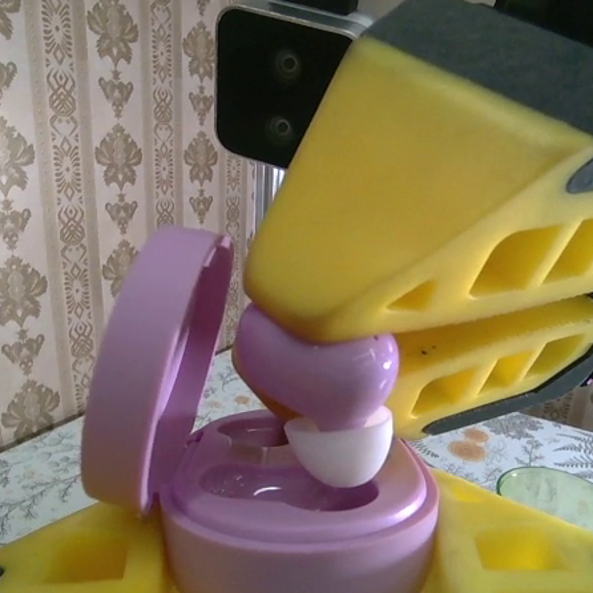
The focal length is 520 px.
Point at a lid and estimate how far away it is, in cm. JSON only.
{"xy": [153, 360], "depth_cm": 5.5}
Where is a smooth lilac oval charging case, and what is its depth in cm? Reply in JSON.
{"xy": [278, 552], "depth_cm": 5.6}
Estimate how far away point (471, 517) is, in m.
0.07
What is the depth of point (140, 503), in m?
0.06
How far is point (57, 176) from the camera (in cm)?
54.5
